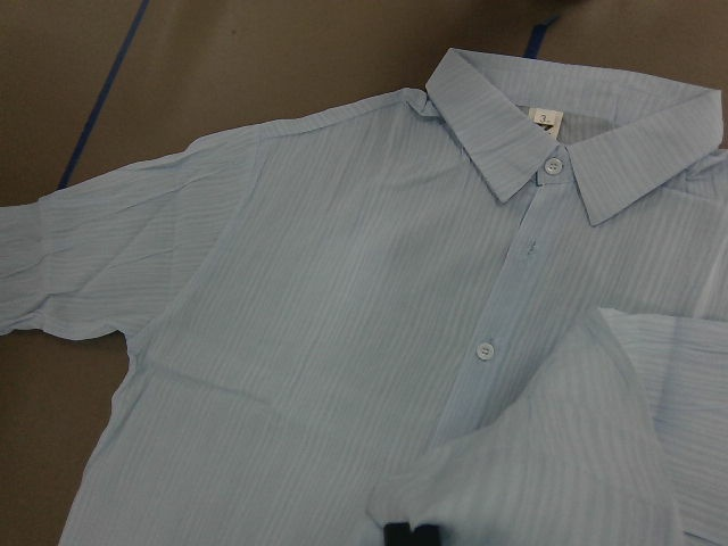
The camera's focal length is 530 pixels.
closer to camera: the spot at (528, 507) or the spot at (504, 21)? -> The spot at (528, 507)
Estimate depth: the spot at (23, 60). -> 55.9 cm
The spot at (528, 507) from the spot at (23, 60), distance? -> 63.9 cm
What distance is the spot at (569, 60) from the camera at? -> 40.4 cm
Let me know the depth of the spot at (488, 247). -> 38.9 cm
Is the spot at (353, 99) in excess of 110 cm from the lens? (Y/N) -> N
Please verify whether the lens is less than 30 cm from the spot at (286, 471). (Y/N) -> N
